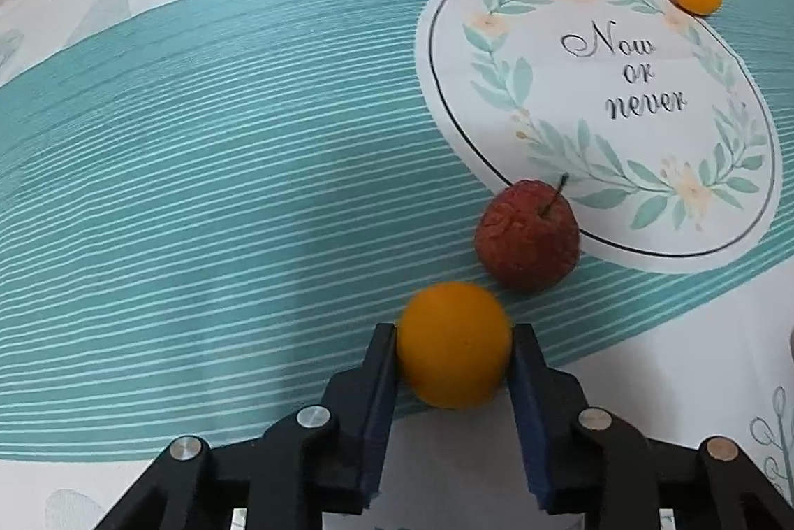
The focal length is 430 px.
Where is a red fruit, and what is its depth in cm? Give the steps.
Pixel: (528, 236)
Edges: (512, 184), (540, 290)
Apparent size = sqrt((540 - 512)^2 + (290 - 184)^2) = 110 px
Physical size ≈ 3.3 cm
Depth = focal length * physical size / apparent size = 430 * 3.3 / 110 = 12.9 cm
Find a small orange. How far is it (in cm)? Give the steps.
Pixel: (454, 331)
Edges: (396, 345), (510, 345)
Apparent size = 510 - 396 = 114 px
Physical size ≈ 2.9 cm
Depth = focal length * physical size / apparent size = 430 * 2.9 / 114 = 10.9 cm
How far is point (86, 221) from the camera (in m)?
0.132
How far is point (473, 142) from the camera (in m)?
0.161
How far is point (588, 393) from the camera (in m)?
0.128
